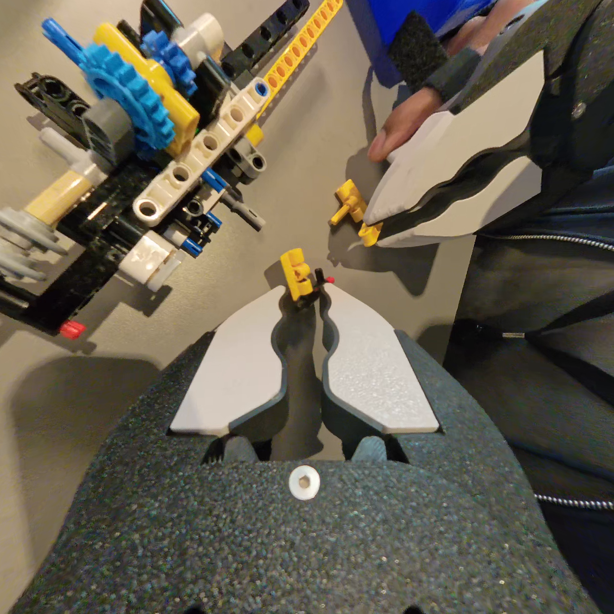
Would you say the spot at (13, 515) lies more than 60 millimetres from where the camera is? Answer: yes
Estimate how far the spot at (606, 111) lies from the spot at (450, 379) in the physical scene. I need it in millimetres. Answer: 157 millimetres
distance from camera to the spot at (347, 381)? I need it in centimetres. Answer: 7.5 centimetres
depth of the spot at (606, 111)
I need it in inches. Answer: 4.8 inches
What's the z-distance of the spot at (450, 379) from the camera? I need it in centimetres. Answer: 7.6 centimetres
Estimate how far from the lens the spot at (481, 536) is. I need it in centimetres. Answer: 4.3 centimetres
